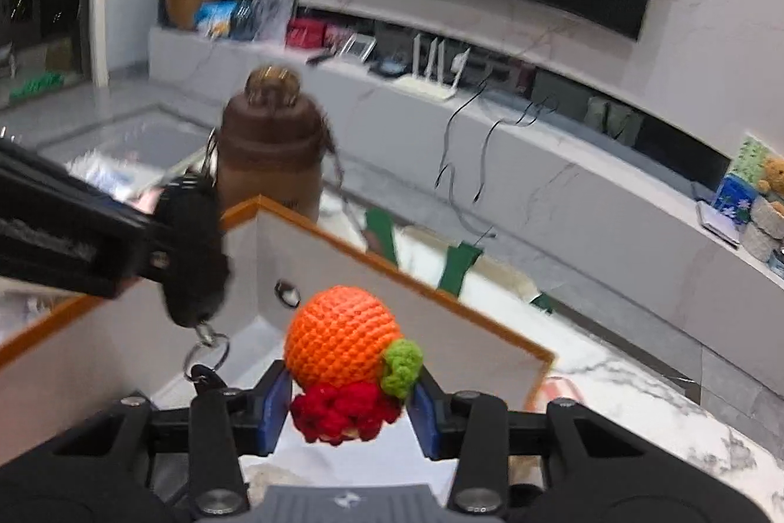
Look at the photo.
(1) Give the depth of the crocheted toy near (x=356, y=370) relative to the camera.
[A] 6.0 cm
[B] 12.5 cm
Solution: B
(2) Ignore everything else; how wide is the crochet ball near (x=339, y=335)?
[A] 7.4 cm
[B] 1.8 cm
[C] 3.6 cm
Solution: C
